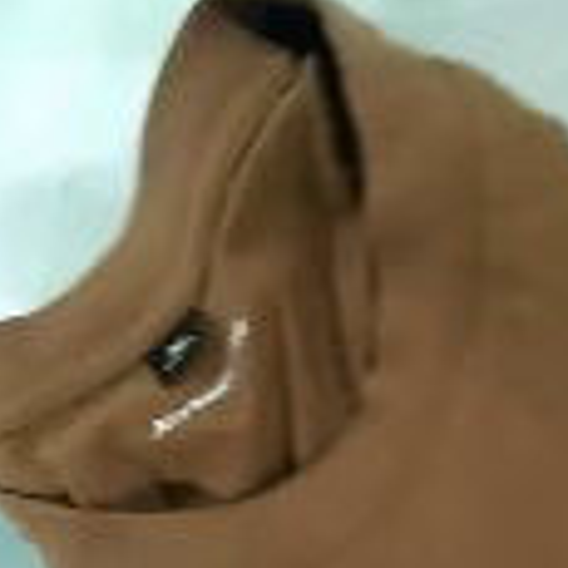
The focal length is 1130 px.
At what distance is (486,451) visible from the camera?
11.28 inches

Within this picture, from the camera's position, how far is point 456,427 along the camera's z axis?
28.9 cm

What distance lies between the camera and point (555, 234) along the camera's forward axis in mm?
285

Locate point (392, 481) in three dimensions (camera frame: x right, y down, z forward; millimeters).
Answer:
(28, 50, 289)

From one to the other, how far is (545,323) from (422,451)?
43 mm

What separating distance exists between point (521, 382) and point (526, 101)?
0.070 m

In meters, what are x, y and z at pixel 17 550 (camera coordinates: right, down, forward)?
(-0.087, 0.088, 0.361)

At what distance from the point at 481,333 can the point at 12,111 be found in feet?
0.611

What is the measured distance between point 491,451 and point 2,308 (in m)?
0.175

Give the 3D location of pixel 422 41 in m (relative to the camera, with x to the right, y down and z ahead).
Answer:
(0.036, -0.063, 0.315)

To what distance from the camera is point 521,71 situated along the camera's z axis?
0.985 ft

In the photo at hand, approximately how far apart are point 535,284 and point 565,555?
6.6 centimetres

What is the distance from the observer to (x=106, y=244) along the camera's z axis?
0.354 meters

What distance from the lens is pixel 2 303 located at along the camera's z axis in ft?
1.235

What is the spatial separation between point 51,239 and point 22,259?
14 mm

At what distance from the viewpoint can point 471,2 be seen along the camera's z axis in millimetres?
308

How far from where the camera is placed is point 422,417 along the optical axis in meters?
0.289

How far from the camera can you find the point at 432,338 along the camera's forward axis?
28.9 cm
